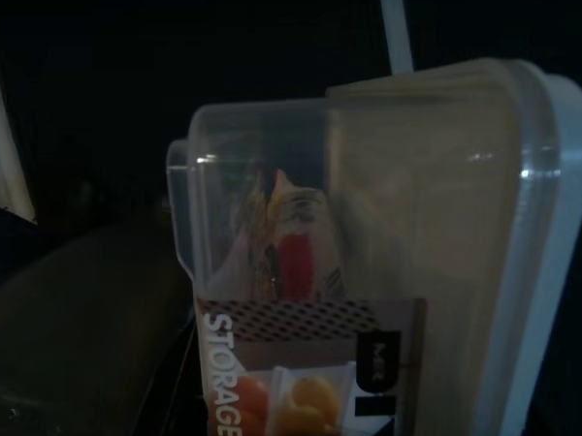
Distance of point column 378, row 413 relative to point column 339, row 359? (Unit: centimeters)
approximately 1.1 cm
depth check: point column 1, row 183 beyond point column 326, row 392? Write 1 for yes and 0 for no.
1
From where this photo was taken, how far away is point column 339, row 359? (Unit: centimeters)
approximately 6.1 cm
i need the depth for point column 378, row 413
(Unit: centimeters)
approximately 6.2 cm
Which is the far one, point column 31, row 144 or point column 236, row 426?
point column 31, row 144
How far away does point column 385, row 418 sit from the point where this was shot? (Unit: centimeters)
approximately 6.2 cm
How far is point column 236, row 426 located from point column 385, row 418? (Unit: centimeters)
approximately 2.5 cm
